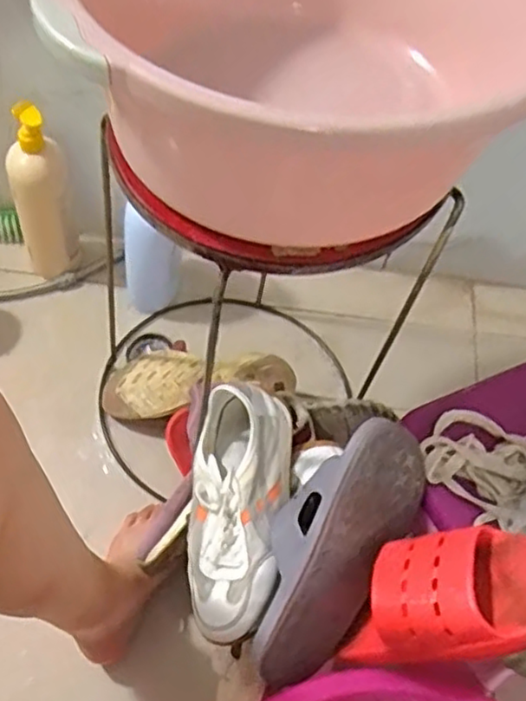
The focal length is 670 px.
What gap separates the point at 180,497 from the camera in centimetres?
71.0

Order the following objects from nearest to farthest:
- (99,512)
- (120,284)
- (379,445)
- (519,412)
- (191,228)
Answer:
(191,228) < (379,445) < (519,412) < (99,512) < (120,284)

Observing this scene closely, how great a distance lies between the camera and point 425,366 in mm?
955

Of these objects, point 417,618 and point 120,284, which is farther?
point 120,284

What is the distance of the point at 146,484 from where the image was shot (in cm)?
85.7

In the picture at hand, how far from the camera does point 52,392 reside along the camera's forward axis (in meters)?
0.90

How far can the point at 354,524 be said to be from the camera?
587 millimetres

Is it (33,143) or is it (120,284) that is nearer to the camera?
(33,143)

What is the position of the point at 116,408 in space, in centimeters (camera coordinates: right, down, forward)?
(-19.7, 7.9, 87.2)

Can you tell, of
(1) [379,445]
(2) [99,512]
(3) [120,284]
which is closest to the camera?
(1) [379,445]

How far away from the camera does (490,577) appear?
0.54 m

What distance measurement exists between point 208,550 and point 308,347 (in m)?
0.42

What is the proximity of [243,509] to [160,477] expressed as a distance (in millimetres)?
261

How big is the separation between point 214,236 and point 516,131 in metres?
0.54

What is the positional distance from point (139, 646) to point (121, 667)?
0.03 meters

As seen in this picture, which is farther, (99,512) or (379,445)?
(99,512)

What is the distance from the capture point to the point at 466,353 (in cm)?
102.3

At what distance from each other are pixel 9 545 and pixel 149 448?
0.43m

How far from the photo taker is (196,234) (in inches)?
19.96

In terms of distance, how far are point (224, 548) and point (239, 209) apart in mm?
312

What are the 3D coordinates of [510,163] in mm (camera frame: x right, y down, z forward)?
(297, -224, 930)

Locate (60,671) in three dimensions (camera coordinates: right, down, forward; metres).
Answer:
(-0.232, 0.370, 0.706)

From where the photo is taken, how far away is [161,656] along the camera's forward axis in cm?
72.3
